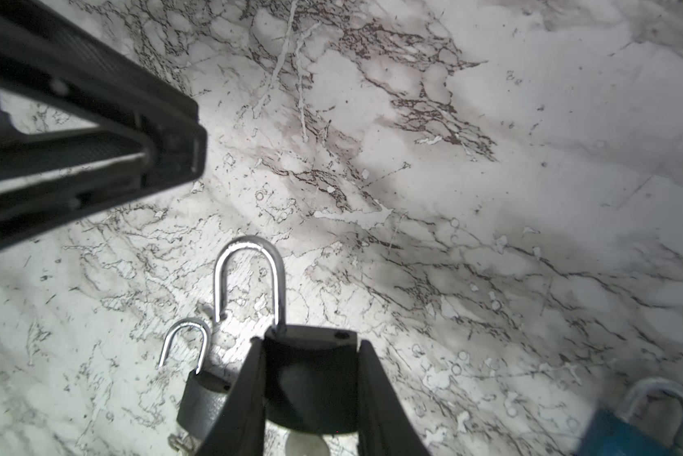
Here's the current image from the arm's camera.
- the blue padlock @ (613, 438) z distance from camera: 13.1 cm.
- the small black padlock @ (205, 392) forward offset from the fingertips along the gripper's pointing direction: 3.7 cm.
- tool-frame up/down offset to the small black padlock @ (205, 392): 8.2 cm down.
- TCP lateral offset to the blue padlock @ (613, 438): 14.3 cm right.
